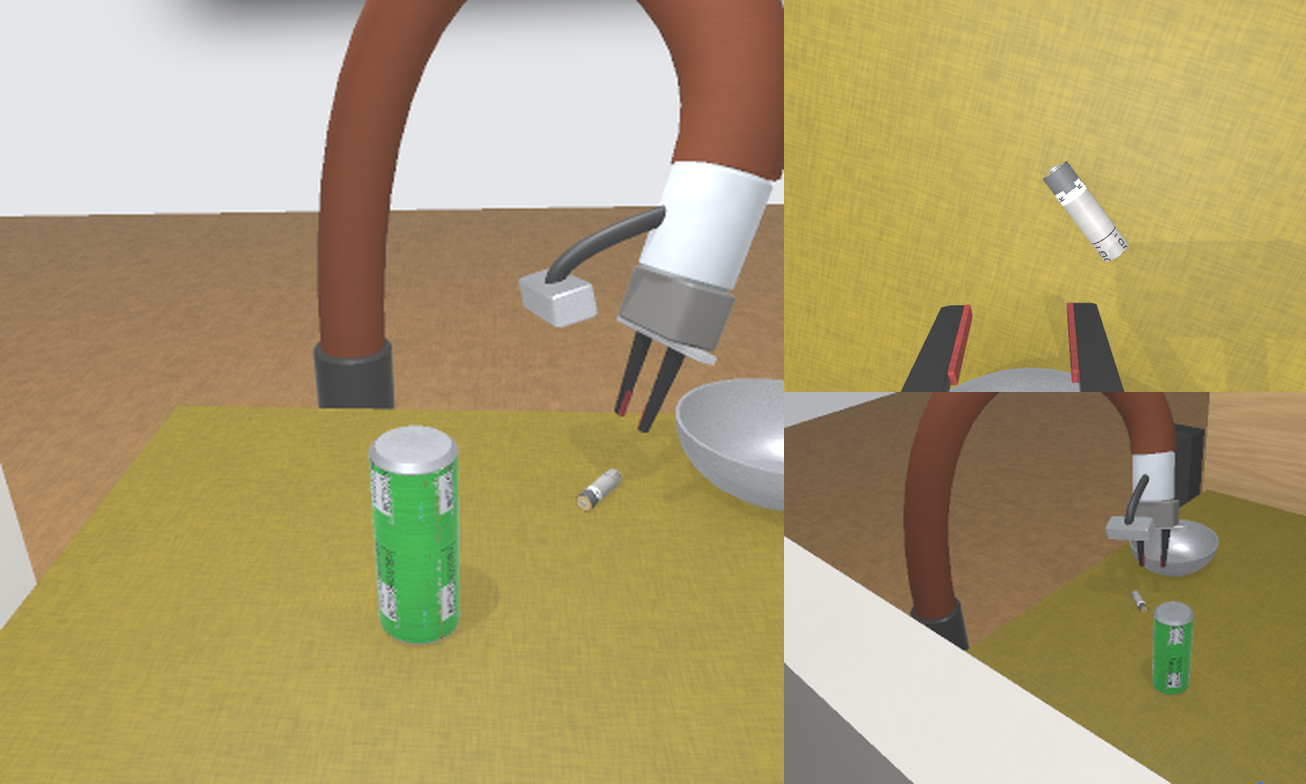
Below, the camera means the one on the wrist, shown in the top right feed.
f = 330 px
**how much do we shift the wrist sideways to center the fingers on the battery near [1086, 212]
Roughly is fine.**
The side-to-side move that centers the gripper on the battery near [1086, 212] is 3 centimetres right.

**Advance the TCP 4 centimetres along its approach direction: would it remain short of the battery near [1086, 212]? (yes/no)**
yes

